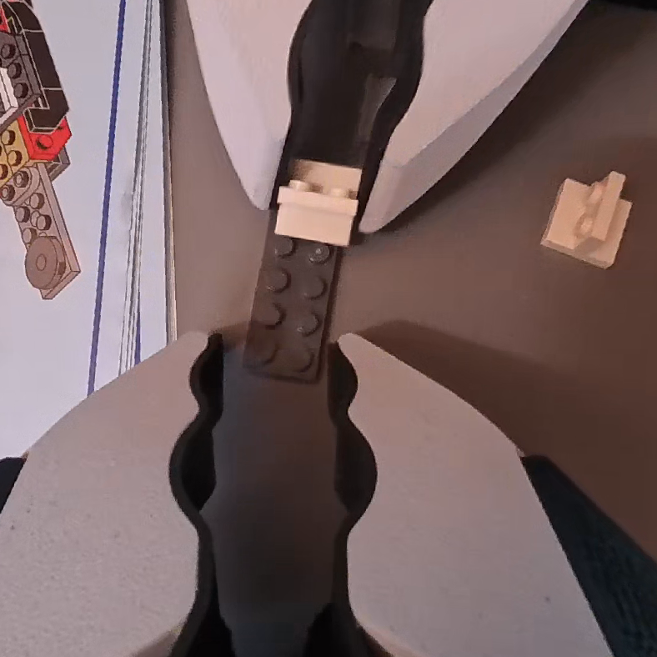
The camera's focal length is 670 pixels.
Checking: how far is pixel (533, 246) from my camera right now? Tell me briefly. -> Around 15.9 cm.
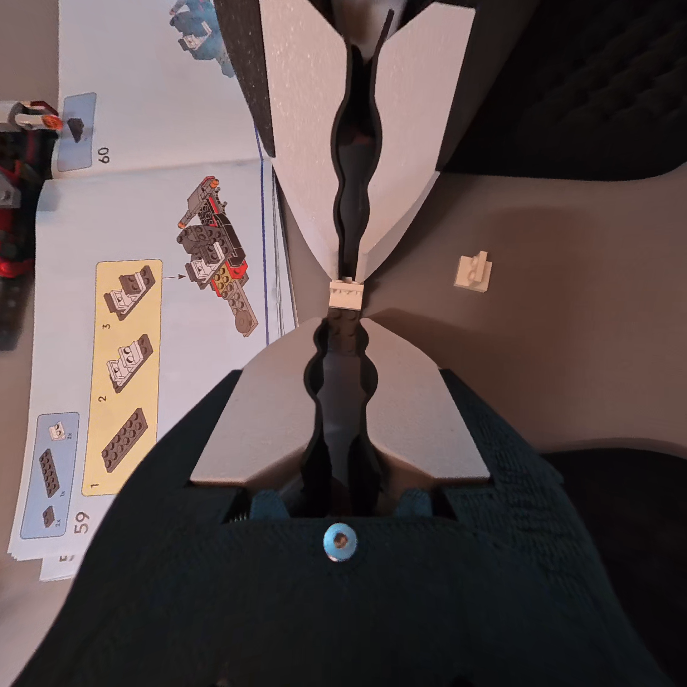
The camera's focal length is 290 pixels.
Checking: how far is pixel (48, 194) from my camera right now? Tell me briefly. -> Around 15.8 cm.
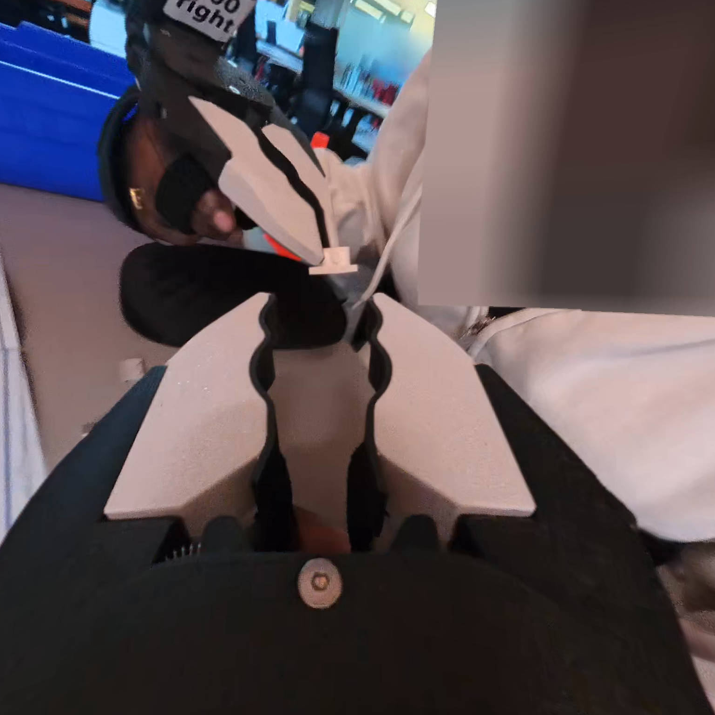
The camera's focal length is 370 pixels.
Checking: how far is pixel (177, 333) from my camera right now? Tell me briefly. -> Around 24.2 cm.
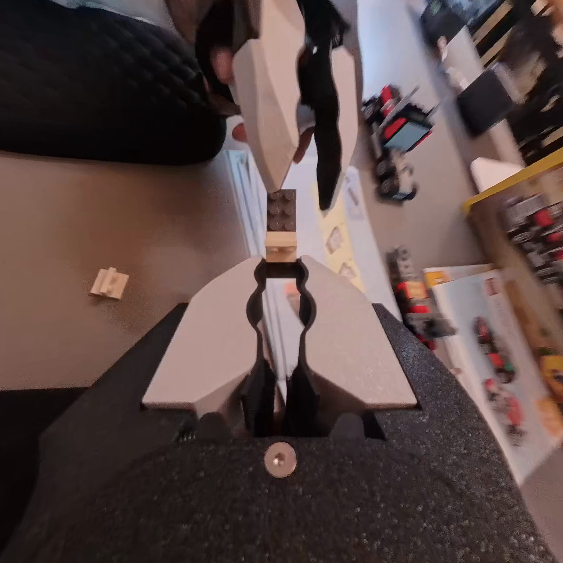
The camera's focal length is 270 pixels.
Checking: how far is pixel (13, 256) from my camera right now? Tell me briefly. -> Around 15.5 cm.
